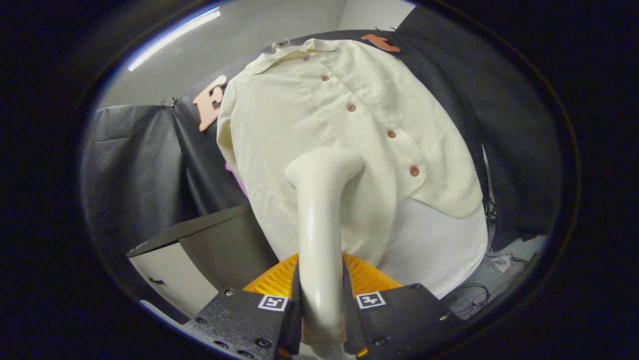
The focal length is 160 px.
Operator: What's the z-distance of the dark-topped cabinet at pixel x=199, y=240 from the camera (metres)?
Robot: 0.12
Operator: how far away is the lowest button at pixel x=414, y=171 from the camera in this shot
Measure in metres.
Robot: 0.22
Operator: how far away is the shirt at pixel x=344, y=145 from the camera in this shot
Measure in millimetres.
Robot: 236
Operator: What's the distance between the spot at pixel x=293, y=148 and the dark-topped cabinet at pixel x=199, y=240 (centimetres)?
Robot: 19
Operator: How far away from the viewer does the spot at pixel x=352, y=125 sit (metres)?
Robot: 0.23
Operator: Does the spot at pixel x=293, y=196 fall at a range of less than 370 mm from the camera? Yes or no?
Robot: yes
